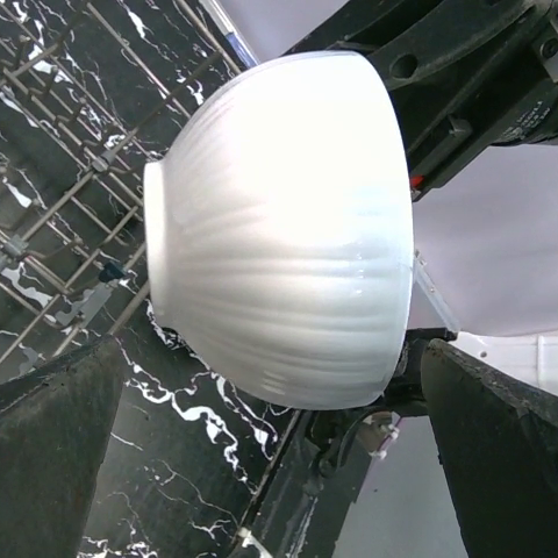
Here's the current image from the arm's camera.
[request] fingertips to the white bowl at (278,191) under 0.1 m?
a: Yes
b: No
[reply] a: Yes
